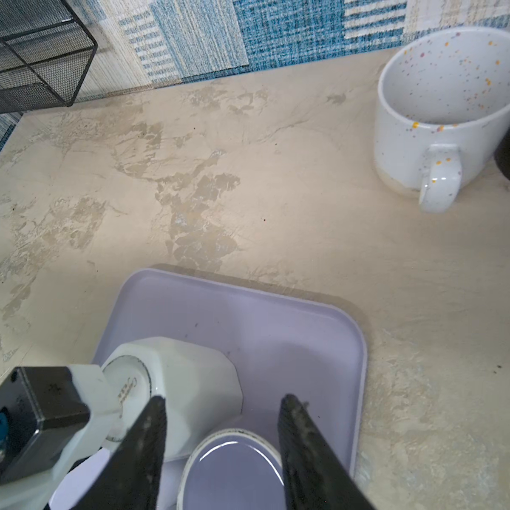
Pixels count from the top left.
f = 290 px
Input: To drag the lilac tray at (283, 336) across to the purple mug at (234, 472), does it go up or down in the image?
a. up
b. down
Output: b
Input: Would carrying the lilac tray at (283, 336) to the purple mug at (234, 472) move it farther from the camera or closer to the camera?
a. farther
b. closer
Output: b
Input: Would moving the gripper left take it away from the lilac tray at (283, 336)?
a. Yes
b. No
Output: a
